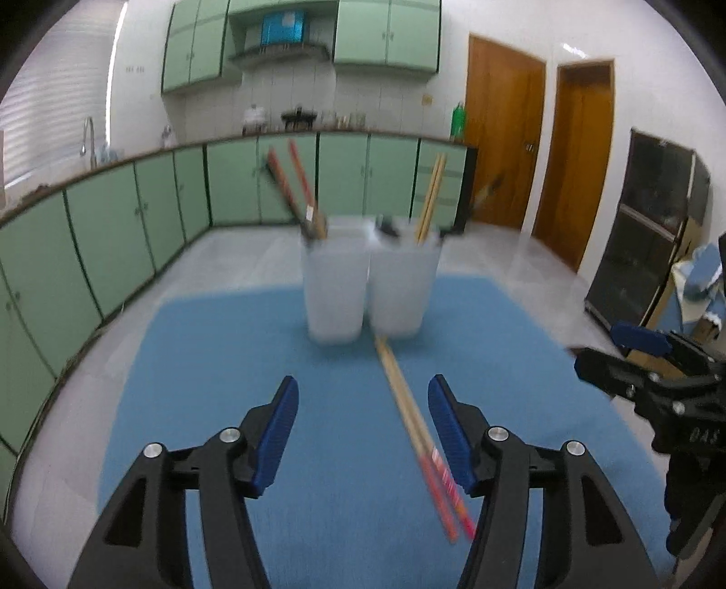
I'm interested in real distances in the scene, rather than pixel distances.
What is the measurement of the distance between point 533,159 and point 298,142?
87.75 inches

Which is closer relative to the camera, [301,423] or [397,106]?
[301,423]

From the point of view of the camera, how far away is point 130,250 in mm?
1069

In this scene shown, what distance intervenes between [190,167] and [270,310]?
1.919 m

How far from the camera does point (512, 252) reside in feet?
6.556

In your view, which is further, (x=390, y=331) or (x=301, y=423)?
(x=390, y=331)

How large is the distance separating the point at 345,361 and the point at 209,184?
86.85 inches

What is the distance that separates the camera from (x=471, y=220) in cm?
254.4

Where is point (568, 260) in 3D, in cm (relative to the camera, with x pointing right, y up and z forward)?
(187.6, 42.8, 201.0)

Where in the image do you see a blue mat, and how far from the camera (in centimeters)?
(226,362), 27.1 centimeters

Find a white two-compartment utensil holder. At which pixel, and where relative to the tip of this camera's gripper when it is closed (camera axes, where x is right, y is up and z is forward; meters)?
(374, 284), offset (0.012, 0.059, 0.154)

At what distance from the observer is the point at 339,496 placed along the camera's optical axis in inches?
6.77

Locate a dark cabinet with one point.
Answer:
(654, 236)

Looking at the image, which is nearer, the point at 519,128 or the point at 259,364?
the point at 259,364

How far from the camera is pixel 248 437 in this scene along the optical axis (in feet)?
0.249

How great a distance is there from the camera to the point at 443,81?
1762 millimetres

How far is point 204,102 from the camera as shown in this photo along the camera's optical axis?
176.7 centimetres

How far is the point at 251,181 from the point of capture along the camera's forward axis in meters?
1.842

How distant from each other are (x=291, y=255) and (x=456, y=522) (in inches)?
65.18

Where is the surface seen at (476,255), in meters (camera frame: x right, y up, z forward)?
(0.810, 0.374, 1.856)
